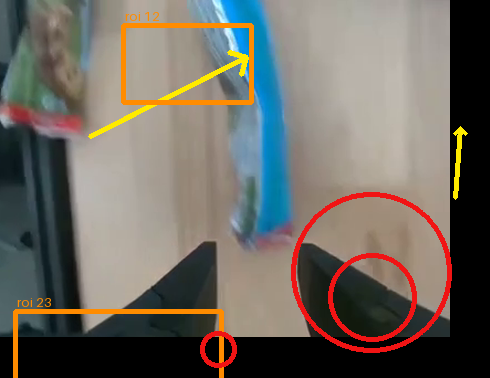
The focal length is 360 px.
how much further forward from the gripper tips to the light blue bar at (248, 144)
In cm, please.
About 5.9cm.
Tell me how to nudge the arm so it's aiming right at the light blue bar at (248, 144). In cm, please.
Left: 0.3cm, up: 2.3cm.
